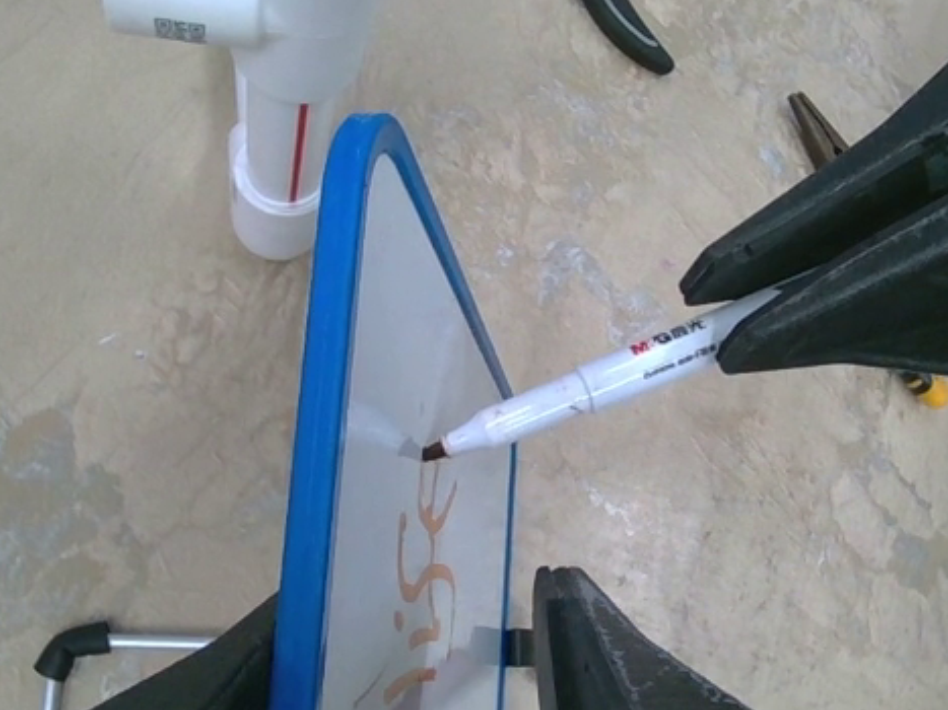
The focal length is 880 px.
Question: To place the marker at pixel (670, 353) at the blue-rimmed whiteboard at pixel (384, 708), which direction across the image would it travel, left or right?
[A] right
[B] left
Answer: B

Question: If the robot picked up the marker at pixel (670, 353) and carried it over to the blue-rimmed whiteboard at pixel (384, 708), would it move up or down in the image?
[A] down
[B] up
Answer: A

